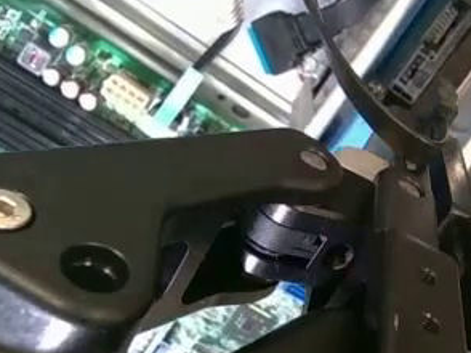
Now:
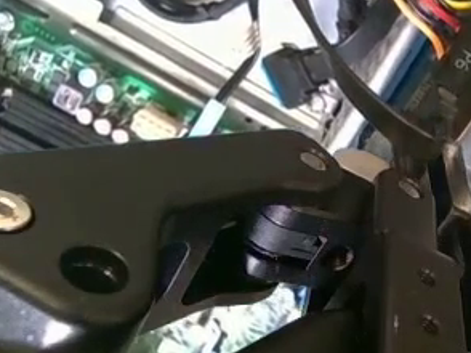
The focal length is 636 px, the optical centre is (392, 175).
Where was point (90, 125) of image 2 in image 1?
[56, 87]
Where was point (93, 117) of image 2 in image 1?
[60, 79]
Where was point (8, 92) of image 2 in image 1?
out of view
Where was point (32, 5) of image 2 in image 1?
out of view
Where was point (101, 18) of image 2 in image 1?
out of view
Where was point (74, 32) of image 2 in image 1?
out of view
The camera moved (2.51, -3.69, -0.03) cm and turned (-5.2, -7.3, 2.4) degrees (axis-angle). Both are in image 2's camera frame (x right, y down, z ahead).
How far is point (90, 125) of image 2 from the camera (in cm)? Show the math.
In image 1: (56, 87)
Lens distortion: small
Without the rotation = (56, 87) rotated by (5.2, 7.3, -2.4) degrees = (145, 46)
Parallax in y = 46 - 125 = -79 px
Pixels from centre = 46 - 175 = -129 px
Depth = (focal length × move down - pixels from centre × move ahead) / parallax = (636 × (-3.69) - (-129) × (-0.03)) / (-79) = (-2346.84 - 3.87) / (-79) = -2350.71 / (-79) = 29.8 cm
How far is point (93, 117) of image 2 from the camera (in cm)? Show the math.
In image 1: (60, 79)
Lens distortion: small
Without the rotation = (60, 79) rotated by (5.2, 7.3, -2.4) degrees = (148, 38)
Parallax in y = 38 - 117 = -79 px
Pixels from centre = 38 - 175 = -137 px
Depth = (focal length × move down - pixels from centre × move ahead) / parallax = (636 × (-3.69) - (-137) × (-0.03)) / (-79) = (-2346.84 - 4.11) / (-79) = -2350.95 / (-79) = 29.8 cm
